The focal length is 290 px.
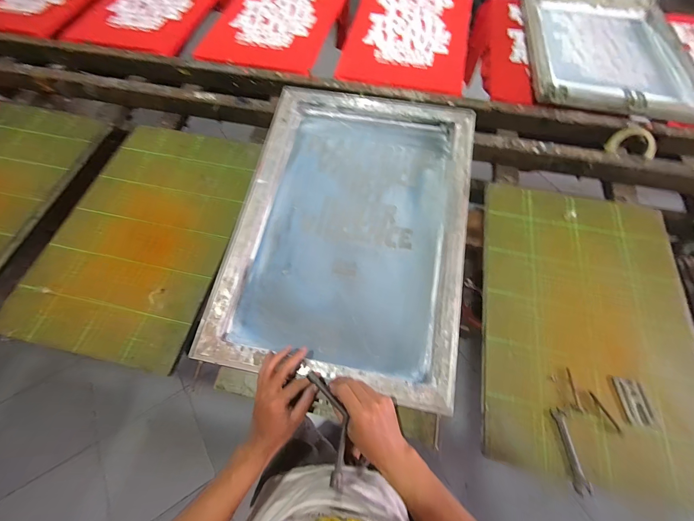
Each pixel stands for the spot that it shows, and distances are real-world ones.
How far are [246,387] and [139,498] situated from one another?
1328 millimetres

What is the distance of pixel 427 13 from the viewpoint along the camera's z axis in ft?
3.552

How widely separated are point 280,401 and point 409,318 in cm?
28.0

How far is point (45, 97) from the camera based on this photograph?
0.994m

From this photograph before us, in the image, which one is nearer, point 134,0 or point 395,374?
point 395,374

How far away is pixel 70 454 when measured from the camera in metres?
1.313

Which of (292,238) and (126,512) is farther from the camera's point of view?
(126,512)

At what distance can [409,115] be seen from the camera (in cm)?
72.5

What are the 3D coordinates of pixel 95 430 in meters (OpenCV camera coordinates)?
(-1.176, 0.796, 1.374)

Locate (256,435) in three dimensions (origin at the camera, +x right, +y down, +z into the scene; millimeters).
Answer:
(-140, 270, 454)

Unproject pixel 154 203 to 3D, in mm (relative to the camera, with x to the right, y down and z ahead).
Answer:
(-454, -133, 692)

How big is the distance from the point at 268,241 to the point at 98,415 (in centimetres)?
151.8

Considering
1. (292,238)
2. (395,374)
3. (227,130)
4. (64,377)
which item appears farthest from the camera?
(64,377)

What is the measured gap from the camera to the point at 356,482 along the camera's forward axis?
49.9 cm

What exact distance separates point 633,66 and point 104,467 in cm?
250.5

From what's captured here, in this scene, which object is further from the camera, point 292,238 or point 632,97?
point 632,97

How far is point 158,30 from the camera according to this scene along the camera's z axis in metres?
1.064

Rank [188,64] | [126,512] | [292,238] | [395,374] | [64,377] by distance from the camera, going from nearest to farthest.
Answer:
[395,374]
[292,238]
[188,64]
[126,512]
[64,377]

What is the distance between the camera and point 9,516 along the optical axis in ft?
3.902

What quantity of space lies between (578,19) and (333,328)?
1375 millimetres

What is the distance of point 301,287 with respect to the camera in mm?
613

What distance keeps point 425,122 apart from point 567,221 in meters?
0.407

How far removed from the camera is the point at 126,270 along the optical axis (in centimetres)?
66.3
